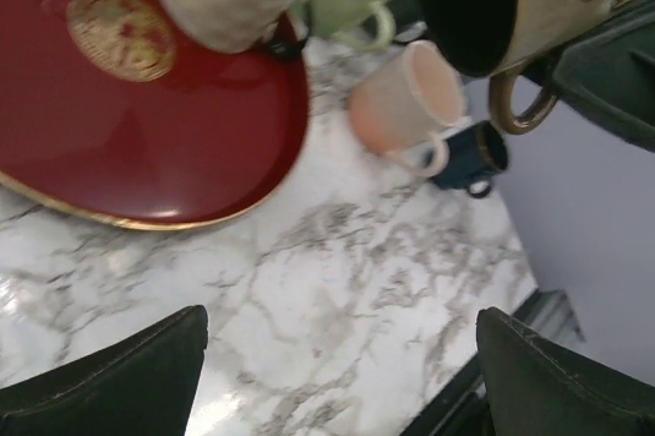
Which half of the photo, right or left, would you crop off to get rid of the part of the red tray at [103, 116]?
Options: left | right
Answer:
left
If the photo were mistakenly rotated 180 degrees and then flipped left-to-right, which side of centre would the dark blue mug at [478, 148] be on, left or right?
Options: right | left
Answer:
right
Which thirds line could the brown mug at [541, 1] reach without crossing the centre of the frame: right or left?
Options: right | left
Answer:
right
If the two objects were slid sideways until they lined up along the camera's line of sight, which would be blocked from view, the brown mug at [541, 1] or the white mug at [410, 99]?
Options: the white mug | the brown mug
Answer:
the white mug
